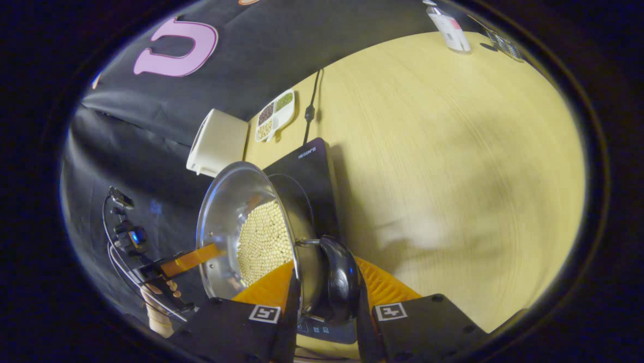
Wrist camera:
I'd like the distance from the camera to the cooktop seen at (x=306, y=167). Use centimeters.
26.4 cm.

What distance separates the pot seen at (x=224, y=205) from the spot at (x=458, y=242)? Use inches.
About 13.9 in.

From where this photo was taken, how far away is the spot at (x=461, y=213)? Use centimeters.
Close to 15.8 cm.

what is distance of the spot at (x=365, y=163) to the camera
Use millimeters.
264 mm or so.

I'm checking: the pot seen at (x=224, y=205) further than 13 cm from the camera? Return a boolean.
True

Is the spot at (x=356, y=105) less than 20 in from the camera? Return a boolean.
True

